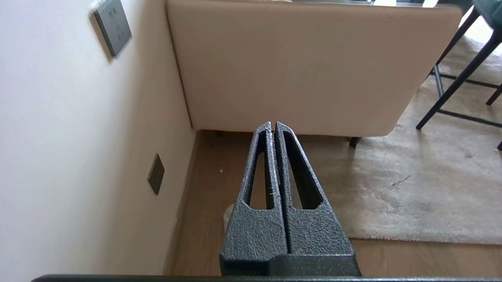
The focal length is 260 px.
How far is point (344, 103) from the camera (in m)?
0.942
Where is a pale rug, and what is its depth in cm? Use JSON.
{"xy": [412, 186], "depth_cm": 109.7}
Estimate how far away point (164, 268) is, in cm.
80.5
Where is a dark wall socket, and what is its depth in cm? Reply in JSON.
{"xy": [155, 175], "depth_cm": 67.6}
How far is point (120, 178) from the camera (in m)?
0.498
